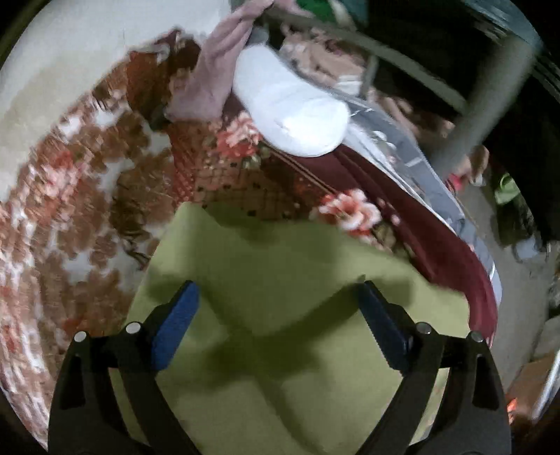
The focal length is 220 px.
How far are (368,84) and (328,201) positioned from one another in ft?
0.824

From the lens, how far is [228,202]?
13.64 inches

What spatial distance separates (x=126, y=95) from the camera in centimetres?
43.2

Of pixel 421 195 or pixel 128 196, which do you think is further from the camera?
pixel 128 196

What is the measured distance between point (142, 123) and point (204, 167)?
0.873 feet

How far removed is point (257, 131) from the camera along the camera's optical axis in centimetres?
37.1

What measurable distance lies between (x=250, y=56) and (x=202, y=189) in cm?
34.8

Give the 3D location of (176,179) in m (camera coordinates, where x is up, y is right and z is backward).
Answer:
(0.091, -0.199, -0.371)

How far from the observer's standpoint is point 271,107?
0.336m

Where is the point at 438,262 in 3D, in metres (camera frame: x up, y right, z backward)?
(-0.049, 0.215, -0.231)

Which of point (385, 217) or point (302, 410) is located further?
point (385, 217)

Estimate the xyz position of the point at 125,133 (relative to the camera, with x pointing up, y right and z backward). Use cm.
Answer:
(24.1, -40.2, -41.2)

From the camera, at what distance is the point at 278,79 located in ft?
1.156

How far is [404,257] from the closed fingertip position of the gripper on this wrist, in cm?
21.9

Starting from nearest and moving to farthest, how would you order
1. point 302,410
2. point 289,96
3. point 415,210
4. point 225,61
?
point 302,410 → point 415,210 → point 289,96 → point 225,61

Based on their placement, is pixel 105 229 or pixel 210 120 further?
pixel 210 120

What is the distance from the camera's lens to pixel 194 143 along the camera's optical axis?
15.83 inches

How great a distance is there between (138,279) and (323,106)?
425 millimetres

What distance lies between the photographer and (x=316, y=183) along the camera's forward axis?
33.2 cm

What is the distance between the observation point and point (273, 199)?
0.342 metres

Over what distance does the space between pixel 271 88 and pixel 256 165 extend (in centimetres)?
16.1

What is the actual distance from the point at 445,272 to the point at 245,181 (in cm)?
34.1

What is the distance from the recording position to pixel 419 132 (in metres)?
0.311

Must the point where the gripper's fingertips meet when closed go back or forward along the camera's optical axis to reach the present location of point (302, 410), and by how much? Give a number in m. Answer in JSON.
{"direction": "back", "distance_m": 0.043}

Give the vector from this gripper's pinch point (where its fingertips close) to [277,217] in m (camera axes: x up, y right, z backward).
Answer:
(0.050, -0.005, -0.201)

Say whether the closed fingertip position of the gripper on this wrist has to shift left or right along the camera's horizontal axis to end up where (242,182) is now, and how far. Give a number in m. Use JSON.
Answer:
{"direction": "left", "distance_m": 0.065}

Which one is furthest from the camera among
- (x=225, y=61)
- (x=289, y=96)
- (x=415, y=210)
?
(x=225, y=61)
